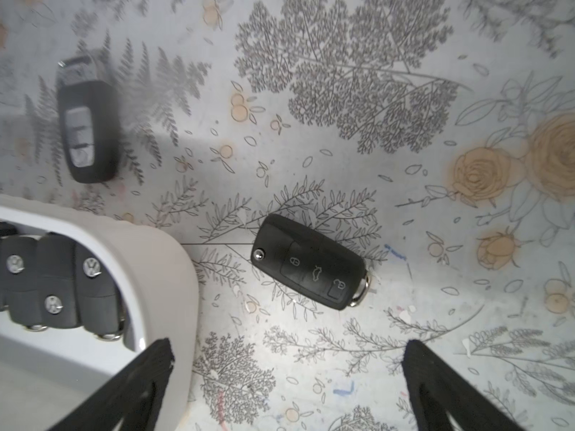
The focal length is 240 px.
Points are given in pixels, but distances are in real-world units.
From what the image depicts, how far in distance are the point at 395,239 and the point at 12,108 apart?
298mm

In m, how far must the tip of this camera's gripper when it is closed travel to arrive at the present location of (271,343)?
0.07

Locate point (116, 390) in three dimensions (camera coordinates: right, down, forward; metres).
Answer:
(-0.048, 0.046, 0.068)

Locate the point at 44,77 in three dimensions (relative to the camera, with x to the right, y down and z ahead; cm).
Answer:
(-18.4, -9.7, 18.1)

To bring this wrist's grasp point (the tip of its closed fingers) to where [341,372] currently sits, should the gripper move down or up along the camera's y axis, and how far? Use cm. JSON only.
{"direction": "down", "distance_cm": 4.2}

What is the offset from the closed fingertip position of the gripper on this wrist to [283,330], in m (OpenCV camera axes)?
(-0.003, 0.019, 0.062)

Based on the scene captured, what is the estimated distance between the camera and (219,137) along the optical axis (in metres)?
0.16

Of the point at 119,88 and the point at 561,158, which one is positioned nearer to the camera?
the point at 561,158

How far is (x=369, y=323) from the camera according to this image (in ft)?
0.48

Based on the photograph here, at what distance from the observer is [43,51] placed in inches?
7.06

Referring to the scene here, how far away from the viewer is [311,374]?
0.512 feet

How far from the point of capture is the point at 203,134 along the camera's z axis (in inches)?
6.28

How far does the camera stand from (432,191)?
0.14 m

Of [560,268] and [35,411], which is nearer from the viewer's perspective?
[560,268]

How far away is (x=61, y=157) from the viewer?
183 millimetres

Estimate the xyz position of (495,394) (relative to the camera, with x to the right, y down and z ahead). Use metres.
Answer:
(0.117, 0.094, 0.137)

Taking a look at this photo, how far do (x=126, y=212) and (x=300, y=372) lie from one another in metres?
0.16

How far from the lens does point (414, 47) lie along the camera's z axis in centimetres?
13.3

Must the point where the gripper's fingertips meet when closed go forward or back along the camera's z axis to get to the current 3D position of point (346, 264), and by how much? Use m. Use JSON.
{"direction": "forward", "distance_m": 0.037}

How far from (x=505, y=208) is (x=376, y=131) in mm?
78

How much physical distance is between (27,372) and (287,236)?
0.25 m

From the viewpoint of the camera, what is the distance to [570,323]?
12.8 cm

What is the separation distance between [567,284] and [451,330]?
61mm

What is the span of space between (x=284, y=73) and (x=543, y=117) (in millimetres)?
139
